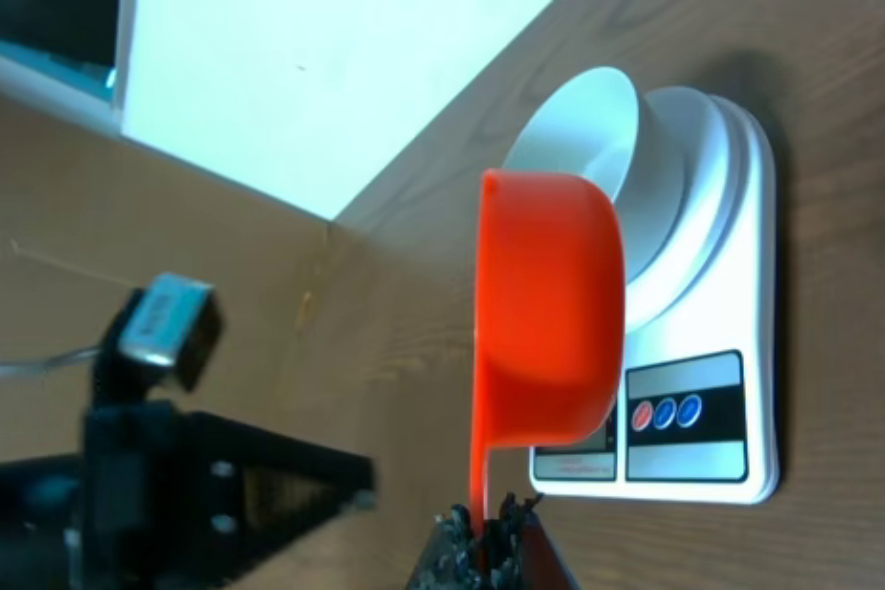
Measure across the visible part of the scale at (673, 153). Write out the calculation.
Actual size ≈ 18.2 cm
Edge pixels: (638, 95), (645, 498)
Apparent size = √((645 − 638)² + (498 − 95)²) = 403 px
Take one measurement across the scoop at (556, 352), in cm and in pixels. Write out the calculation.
Actual size ≈ 2.5 cm
Edge pixels: (474, 350), (623, 355)
Apparent size = √((623 − 474)² + (355 − 350)²) = 149 px
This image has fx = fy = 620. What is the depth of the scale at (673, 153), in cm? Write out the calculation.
Distance from the camera = focal length × actual size / apparent size = 620 × 18.2 / 403 = 28.0 cm
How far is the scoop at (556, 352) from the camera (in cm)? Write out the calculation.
Distance from the camera = focal length × actual size / apparent size = 620 × 2.5 / 149 = 10.4 cm
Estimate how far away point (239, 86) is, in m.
0.807
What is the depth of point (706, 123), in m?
0.297
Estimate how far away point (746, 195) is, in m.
0.280
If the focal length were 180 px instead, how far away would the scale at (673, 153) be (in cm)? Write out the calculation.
Distance from the camera = focal length × actual size / apparent size = 180 × 18.2 / 403 = 8.1 cm
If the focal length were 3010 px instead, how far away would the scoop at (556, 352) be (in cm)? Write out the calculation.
Distance from the camera = focal length × actual size / apparent size = 3010 × 2.5 / 149 = 50.5 cm
